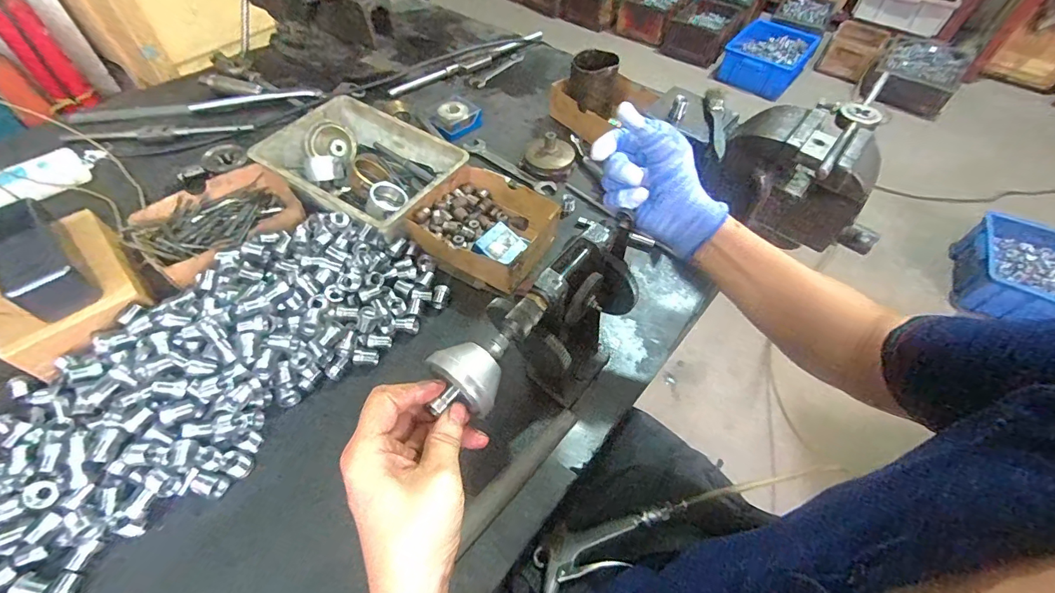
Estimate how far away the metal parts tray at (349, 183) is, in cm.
61.7
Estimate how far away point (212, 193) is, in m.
0.540
